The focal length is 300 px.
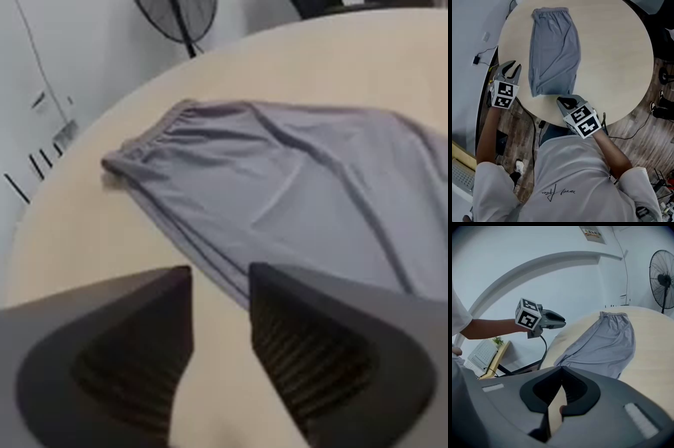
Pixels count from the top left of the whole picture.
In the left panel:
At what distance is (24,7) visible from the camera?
106.2 centimetres

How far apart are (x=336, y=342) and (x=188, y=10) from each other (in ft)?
5.043

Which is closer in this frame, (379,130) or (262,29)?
(379,130)

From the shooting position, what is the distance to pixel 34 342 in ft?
0.215

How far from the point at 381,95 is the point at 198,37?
1212 millimetres

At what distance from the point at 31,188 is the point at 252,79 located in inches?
38.47

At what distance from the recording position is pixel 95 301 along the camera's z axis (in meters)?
0.086

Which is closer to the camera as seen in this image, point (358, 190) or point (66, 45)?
point (358, 190)

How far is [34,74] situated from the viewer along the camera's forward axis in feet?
3.994

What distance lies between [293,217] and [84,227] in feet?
0.802

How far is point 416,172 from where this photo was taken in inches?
10.41

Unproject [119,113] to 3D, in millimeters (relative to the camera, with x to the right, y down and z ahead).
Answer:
(-232, -233, 600)

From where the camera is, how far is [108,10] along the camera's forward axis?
123.8 cm

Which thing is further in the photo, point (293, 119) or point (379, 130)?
point (293, 119)

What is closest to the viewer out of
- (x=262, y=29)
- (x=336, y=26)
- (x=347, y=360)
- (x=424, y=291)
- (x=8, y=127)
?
(x=347, y=360)

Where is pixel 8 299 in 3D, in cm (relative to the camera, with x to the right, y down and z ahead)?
(-23.6, 9.9, 30.8)

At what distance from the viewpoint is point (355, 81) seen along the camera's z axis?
0.411 m

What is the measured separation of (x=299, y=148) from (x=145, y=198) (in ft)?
0.633

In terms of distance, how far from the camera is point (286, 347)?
0.366 feet

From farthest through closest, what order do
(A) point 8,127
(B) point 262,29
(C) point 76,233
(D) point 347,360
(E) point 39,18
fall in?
(B) point 262,29 → (E) point 39,18 → (A) point 8,127 → (C) point 76,233 → (D) point 347,360

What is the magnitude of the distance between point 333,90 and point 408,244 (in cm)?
28.3

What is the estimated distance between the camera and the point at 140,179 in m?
0.369

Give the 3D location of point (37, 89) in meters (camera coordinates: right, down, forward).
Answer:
(-0.946, -0.617, 1.230)
